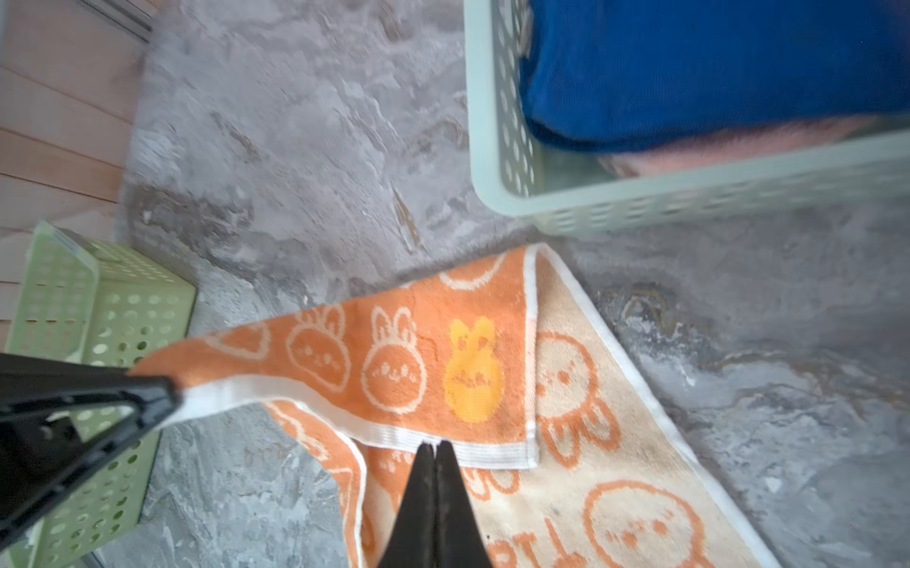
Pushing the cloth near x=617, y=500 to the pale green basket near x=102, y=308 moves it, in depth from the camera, farther
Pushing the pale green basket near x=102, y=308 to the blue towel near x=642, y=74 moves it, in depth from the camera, closer
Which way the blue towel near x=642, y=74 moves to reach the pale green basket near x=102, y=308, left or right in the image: left.
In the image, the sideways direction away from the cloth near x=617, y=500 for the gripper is left.
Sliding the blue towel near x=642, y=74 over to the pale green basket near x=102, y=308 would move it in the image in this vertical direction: down.
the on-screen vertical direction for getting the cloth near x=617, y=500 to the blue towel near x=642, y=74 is up
